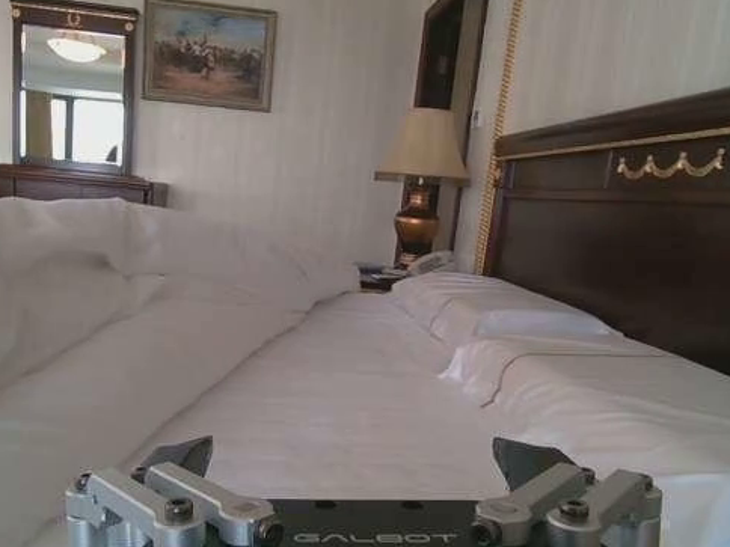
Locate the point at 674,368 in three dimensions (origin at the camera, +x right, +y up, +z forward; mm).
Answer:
(516, -160, 1006)

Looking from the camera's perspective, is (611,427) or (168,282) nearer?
(611,427)

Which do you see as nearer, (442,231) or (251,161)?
(442,231)

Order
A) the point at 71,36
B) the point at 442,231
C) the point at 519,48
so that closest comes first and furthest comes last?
the point at 519,48
the point at 442,231
the point at 71,36

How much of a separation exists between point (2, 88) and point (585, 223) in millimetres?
3504

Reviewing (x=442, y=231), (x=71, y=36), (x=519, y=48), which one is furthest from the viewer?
(x=71, y=36)

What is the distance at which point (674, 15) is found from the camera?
4.815ft

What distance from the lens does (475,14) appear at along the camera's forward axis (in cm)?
283.5

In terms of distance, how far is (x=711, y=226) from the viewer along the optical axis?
1.225m

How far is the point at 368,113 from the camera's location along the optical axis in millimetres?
3910

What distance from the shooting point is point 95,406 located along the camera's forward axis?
62.4cm

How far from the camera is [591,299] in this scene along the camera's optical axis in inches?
63.90

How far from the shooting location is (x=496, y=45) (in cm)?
256.7

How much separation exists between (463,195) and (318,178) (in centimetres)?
135.7

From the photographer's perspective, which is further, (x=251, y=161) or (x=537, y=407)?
(x=251, y=161)

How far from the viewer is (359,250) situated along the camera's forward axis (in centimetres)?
403.1

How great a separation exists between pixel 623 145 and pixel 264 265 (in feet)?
3.104

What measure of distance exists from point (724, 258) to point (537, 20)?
1.360m

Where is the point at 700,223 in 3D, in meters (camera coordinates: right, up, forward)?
(0.683, 0.100, 1.254)

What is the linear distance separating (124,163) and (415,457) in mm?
3411

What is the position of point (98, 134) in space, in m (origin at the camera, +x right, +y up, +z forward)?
(-1.657, 0.864, 3.626)

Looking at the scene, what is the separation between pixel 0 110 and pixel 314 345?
129.07 inches

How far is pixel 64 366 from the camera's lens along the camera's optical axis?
64.3 cm
